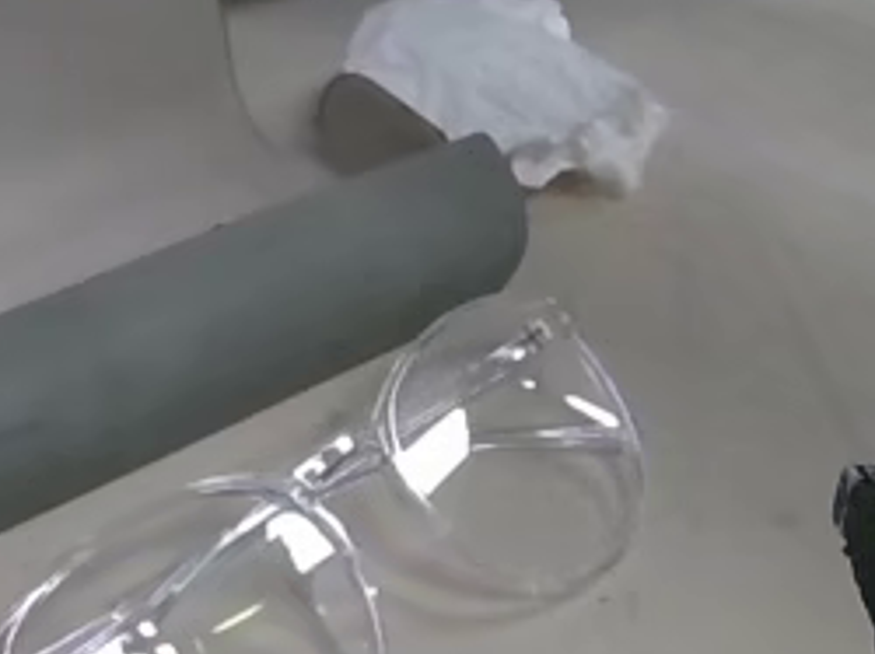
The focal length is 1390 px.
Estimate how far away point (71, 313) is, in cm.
20.9
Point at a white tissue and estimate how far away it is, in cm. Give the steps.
Location: (474, 61)
Edge pixels: (391, 0), (647, 158)
Size in the image = √((647 - 391)² + (158 - 0)²) = 301 px
Actual size ≈ 6.3 cm
Depth = focal length × actual size / size in the image = 1390 × 6.3 / 301 = 29.1 cm
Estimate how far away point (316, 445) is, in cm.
23.2
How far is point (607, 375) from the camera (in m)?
0.250
